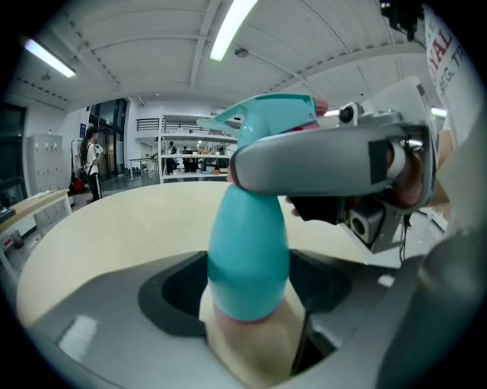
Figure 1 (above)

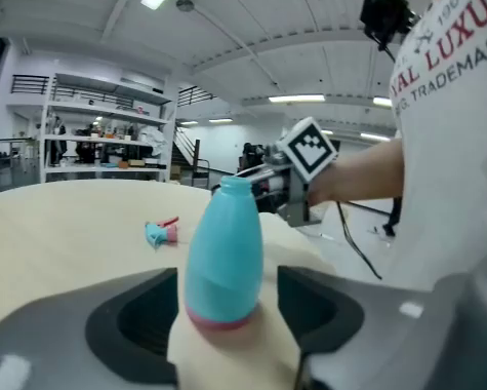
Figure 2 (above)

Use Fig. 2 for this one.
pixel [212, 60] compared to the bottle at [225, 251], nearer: The bottle at [225, 251].
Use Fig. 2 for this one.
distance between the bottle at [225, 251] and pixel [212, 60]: 354 cm.
